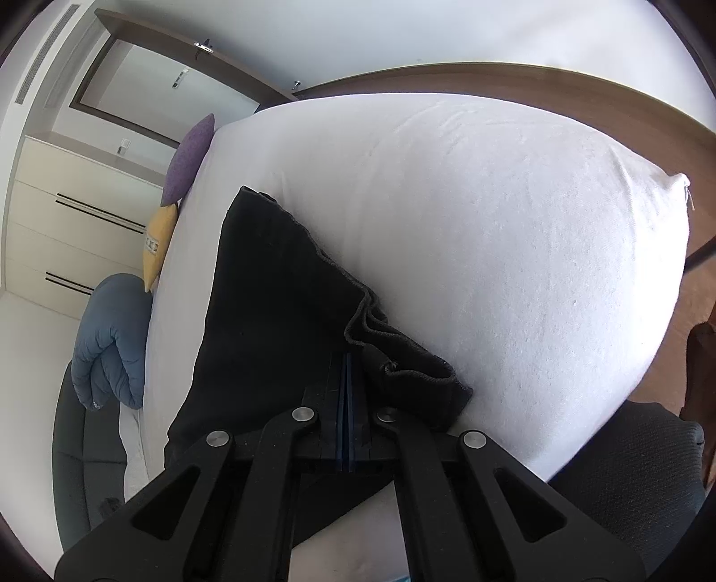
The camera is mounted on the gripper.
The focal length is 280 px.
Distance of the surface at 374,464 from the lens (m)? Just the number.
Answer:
0.066
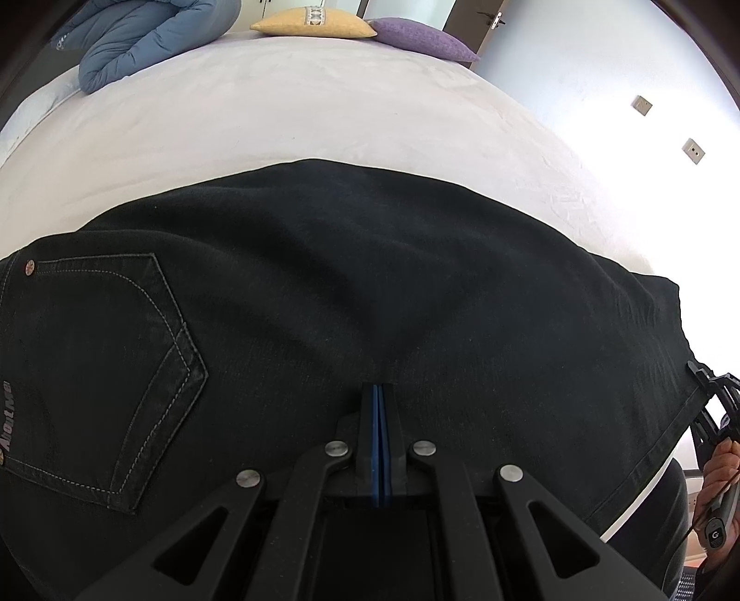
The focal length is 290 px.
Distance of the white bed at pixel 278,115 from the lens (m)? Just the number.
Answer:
0.223
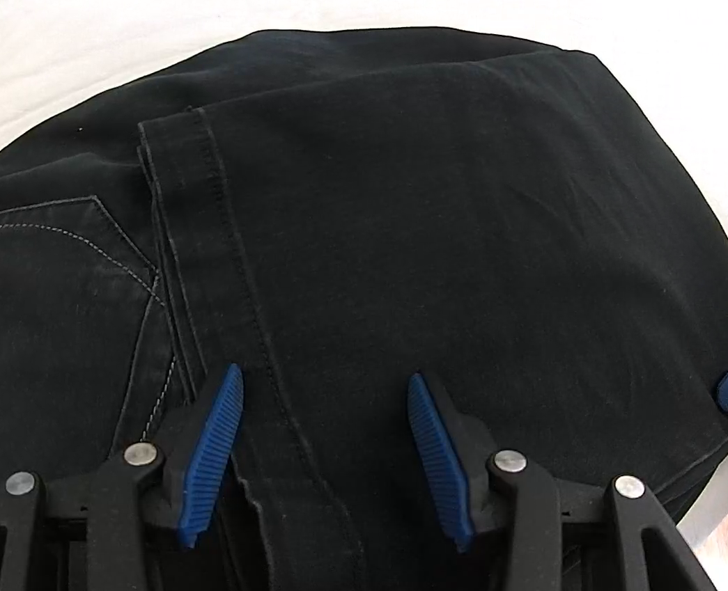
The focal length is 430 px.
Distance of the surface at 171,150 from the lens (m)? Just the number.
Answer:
0.139
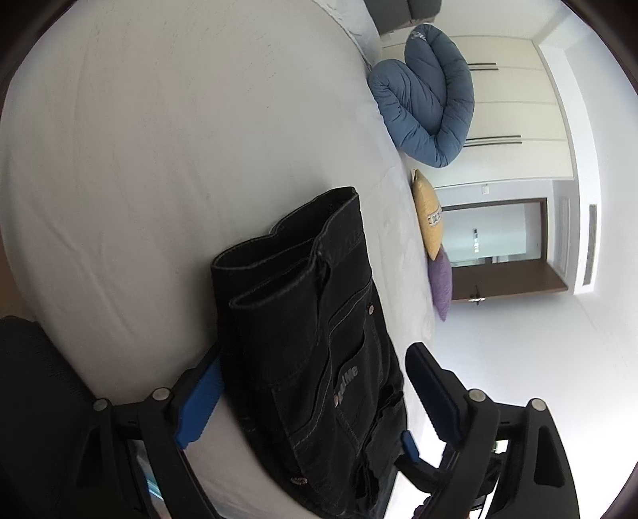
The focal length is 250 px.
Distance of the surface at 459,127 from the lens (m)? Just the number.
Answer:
0.705
